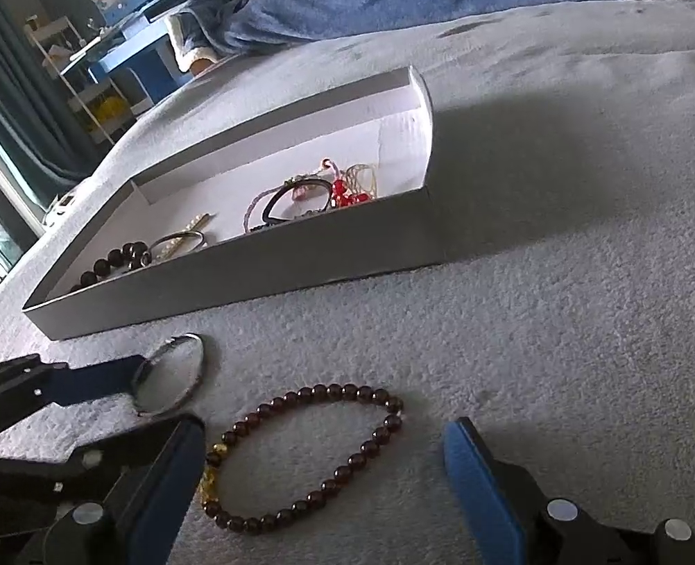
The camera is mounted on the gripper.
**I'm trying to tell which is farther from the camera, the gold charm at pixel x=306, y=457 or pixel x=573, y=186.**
pixel x=573, y=186

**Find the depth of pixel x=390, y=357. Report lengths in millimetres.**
roughly 149 mm

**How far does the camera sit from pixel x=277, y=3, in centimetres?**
roughly 88 cm

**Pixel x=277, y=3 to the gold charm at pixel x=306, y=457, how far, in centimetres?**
roughly 107 cm

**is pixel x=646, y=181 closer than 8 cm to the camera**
no

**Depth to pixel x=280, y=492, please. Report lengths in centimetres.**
roughly 12 cm

